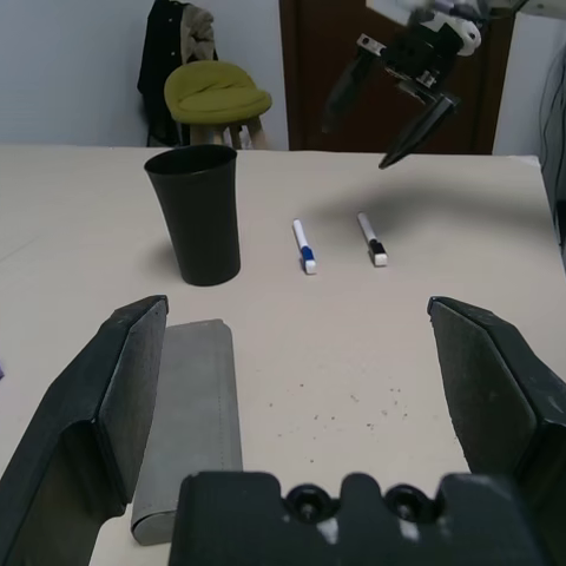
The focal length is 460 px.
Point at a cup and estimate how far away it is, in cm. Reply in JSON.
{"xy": [190, 177], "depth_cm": 36.7}
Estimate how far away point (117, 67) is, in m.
2.095
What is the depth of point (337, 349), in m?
0.346
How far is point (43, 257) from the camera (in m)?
0.524
